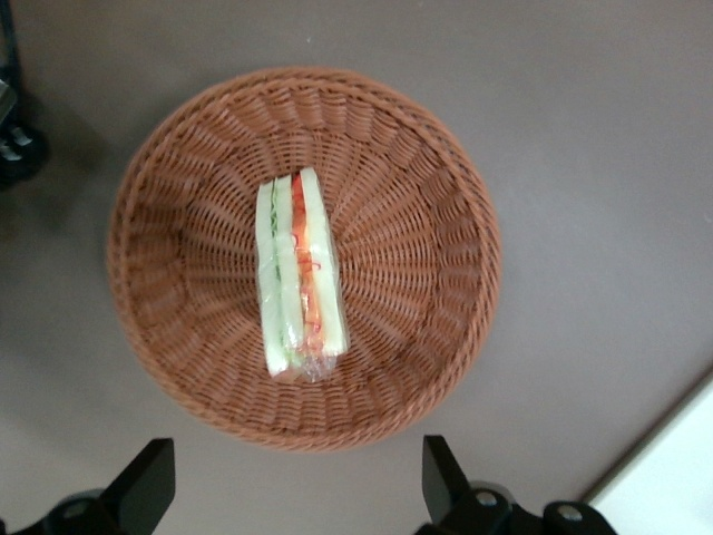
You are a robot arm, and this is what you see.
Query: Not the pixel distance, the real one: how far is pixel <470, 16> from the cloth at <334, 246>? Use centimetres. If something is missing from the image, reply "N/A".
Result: N/A
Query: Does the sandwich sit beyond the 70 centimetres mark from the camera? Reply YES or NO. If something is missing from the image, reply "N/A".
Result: NO
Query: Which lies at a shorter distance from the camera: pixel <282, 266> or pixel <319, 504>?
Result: pixel <282, 266>
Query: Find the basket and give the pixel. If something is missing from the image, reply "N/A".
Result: <430, 222>
